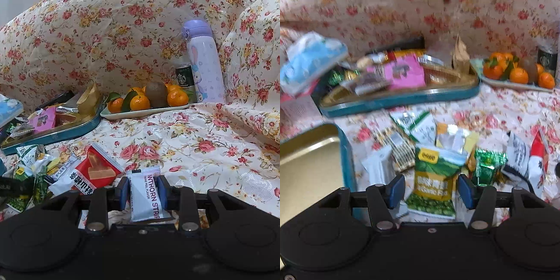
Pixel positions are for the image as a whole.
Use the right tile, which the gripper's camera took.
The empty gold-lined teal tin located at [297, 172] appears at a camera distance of 0.193 metres.
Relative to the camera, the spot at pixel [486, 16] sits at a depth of 0.253 metres.
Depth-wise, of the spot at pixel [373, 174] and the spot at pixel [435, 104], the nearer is the spot at pixel [373, 174].
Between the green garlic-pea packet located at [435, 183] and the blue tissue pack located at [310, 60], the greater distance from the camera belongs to the blue tissue pack.
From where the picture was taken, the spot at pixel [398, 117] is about 0.187 metres away.
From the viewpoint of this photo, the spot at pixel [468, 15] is 0.261 metres away.
